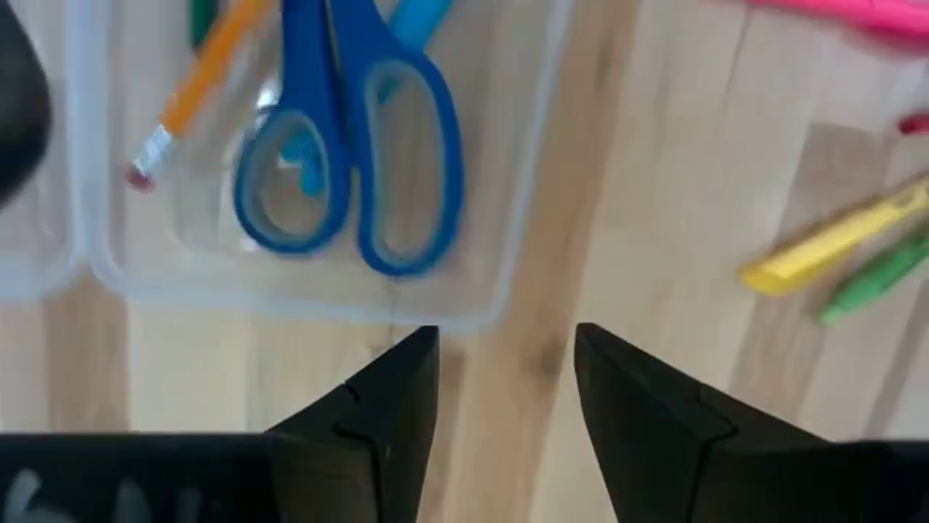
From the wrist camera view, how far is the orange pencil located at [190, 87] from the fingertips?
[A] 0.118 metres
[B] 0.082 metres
[A]
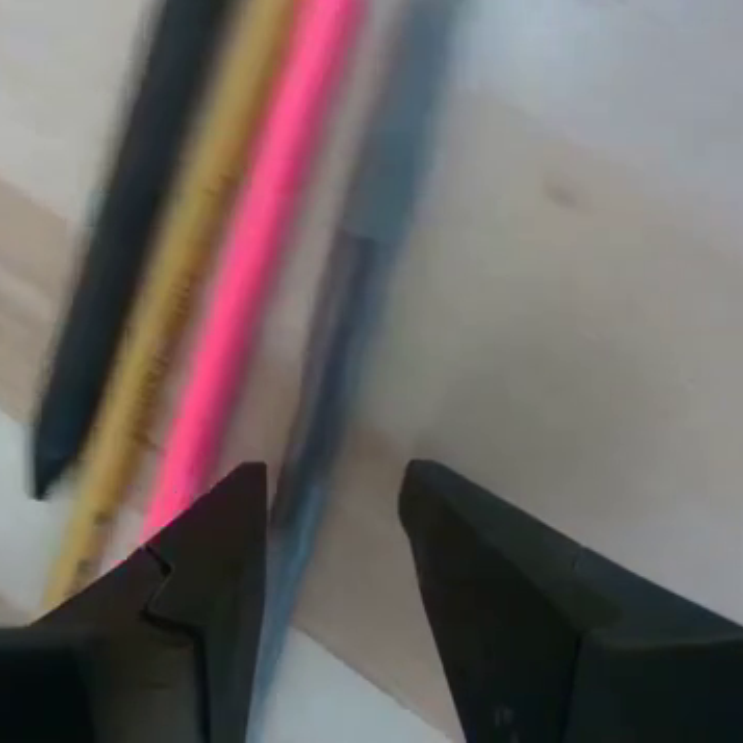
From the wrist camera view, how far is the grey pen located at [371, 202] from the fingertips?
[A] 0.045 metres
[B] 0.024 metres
[A]
